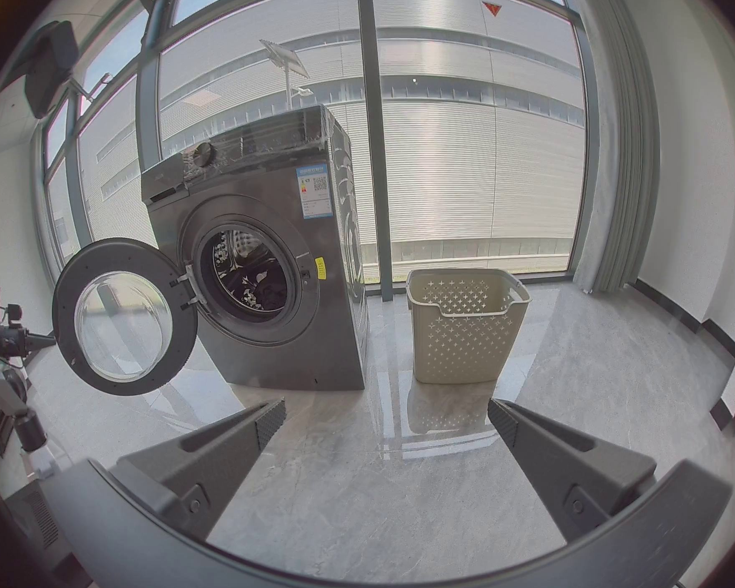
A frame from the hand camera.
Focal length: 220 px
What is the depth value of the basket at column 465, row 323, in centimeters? Roughly 57.9 cm.
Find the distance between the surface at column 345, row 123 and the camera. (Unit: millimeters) Roughly 929 mm.
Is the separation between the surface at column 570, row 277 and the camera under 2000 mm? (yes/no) Yes.
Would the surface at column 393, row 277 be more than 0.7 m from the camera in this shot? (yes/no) Yes.
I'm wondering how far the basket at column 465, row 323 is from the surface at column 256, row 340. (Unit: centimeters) Roughly 64.5 cm.
